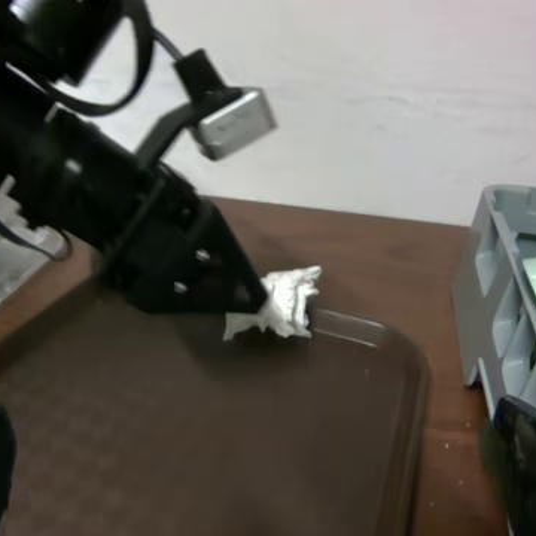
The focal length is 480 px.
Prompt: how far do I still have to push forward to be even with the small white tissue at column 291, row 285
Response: The small white tissue at column 291, row 285 is 0.266m ahead.

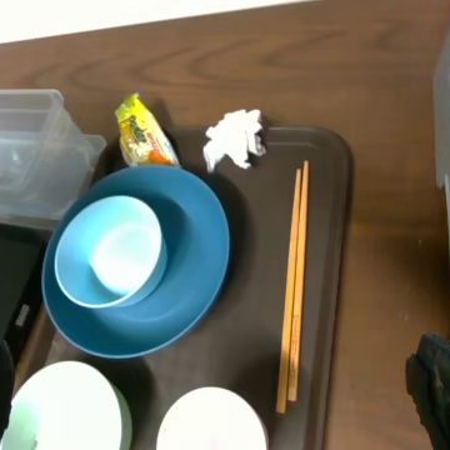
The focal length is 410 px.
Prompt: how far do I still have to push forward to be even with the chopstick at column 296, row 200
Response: The chopstick at column 296, row 200 is 0.325m ahead.

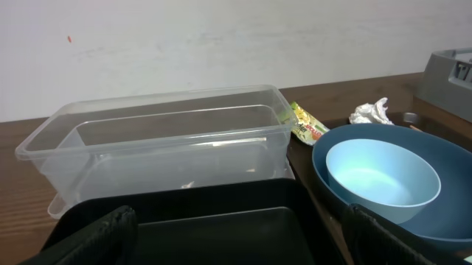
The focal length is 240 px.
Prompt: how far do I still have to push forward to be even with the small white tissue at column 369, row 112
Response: The small white tissue at column 369, row 112 is 0.331m ahead.

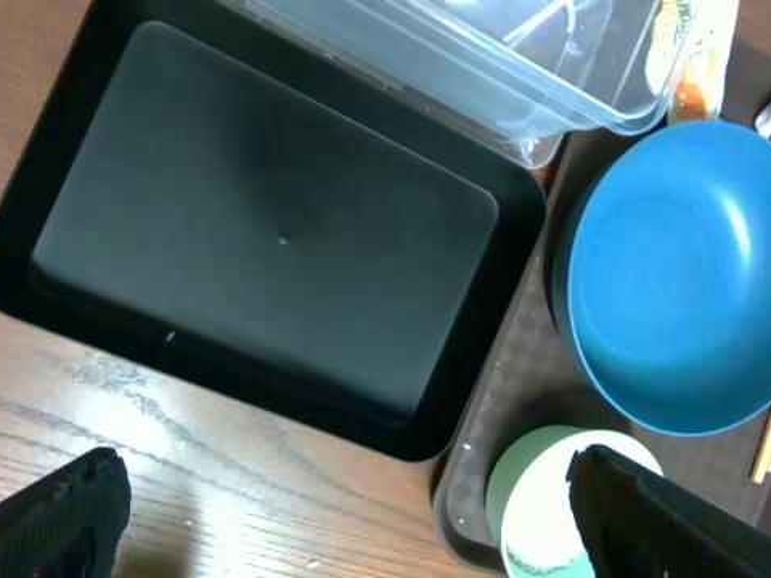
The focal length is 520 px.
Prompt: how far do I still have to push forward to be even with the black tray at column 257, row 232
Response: The black tray at column 257, row 232 is 0.228m ahead.

